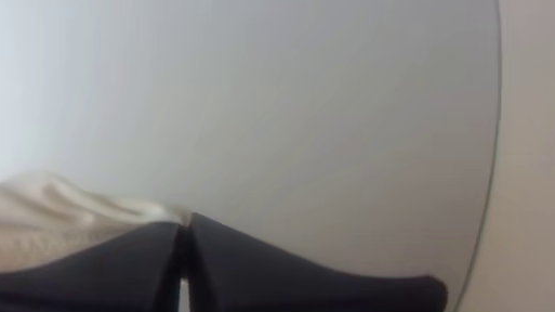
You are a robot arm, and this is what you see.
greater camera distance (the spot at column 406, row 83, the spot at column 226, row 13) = spot at column 406, row 83
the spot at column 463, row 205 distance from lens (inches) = 27.2
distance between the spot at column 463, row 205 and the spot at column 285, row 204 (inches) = 15.3
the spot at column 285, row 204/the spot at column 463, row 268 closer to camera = spot at column 285, row 204
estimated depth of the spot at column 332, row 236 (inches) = 24.3
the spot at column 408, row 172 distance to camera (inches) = 25.2
